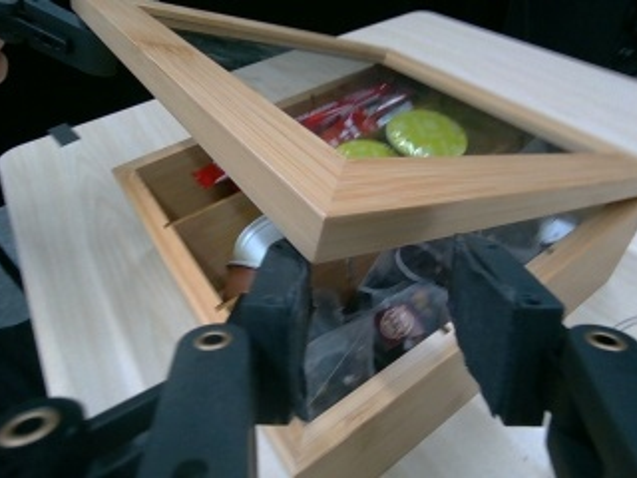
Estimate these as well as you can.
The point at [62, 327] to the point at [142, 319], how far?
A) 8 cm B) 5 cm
B

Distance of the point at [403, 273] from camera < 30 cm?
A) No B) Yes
B

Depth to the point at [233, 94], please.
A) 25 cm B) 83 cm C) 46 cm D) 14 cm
D

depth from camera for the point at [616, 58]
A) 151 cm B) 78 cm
A

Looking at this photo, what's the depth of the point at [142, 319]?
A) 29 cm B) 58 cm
A

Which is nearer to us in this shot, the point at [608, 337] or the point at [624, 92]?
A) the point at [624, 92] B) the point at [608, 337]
B

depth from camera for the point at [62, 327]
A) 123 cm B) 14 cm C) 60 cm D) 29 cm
D

